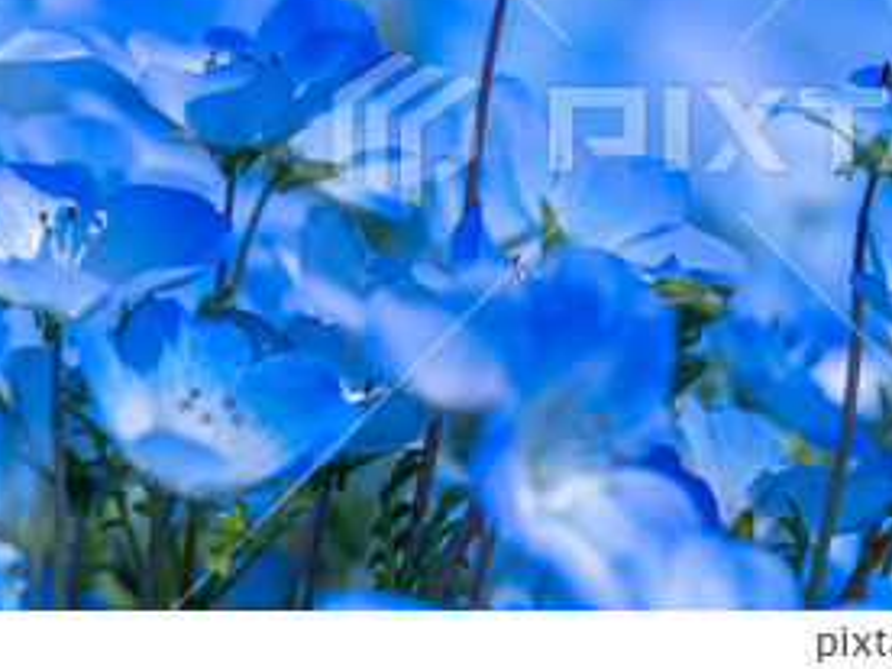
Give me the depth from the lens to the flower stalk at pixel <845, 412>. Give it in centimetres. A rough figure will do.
24 cm, roughly.
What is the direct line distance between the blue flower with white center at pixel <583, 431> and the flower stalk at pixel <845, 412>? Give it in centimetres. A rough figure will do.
My estimate is 4 cm.
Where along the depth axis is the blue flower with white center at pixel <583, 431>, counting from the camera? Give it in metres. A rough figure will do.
0.21 m.
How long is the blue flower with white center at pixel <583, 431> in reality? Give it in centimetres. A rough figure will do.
About 3 cm, I think.
